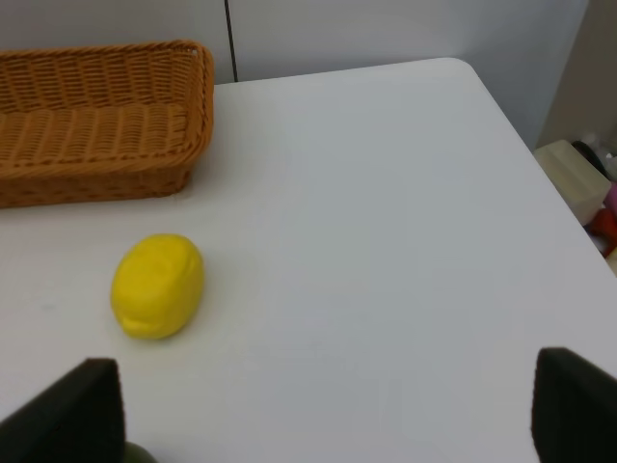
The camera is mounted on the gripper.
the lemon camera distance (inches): 15.8
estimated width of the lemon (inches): 2.6
